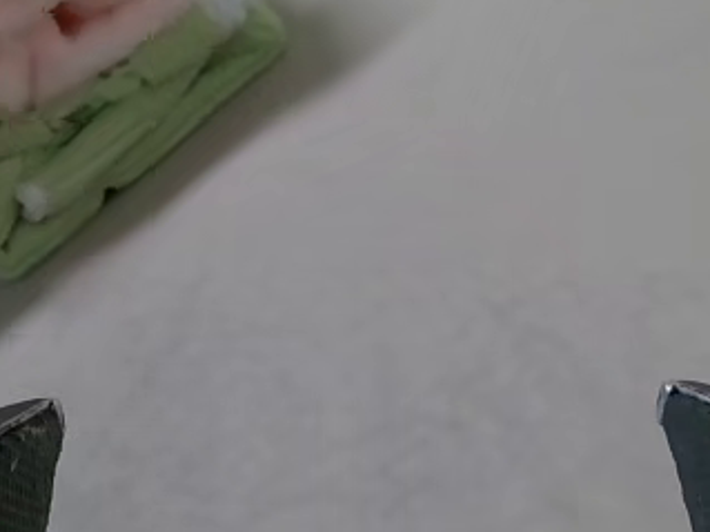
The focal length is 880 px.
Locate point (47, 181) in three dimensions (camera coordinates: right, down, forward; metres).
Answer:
(-0.123, -0.034, 0.352)

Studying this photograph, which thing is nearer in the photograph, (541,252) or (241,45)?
(541,252)

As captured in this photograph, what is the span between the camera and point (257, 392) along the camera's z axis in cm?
21.5

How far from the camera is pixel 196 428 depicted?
0.218 m

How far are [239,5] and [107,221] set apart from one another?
0.103 meters

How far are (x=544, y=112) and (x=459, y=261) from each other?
52mm

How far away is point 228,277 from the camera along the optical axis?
26.5cm

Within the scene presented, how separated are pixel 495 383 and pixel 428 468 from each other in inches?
0.85

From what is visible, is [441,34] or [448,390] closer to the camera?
[448,390]

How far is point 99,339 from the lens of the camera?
284 mm

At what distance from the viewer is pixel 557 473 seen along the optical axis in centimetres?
15.1

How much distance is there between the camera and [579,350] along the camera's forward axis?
169mm

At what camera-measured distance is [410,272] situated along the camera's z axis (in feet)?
0.706

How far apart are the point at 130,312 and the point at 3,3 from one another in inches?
4.83

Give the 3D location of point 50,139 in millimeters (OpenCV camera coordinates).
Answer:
(-124, -52, 357)

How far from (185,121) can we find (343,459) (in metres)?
0.224

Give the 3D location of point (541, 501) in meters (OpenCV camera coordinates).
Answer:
(0.032, 0.040, 0.148)

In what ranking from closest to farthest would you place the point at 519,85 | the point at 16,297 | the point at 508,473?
the point at 508,473 < the point at 519,85 < the point at 16,297

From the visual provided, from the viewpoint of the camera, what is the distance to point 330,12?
373 mm

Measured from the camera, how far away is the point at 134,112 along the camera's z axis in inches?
14.10

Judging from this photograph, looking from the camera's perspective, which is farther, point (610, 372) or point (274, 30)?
point (274, 30)

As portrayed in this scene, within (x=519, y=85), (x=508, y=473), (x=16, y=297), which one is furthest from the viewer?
(x=16, y=297)

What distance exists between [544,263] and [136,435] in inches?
4.54
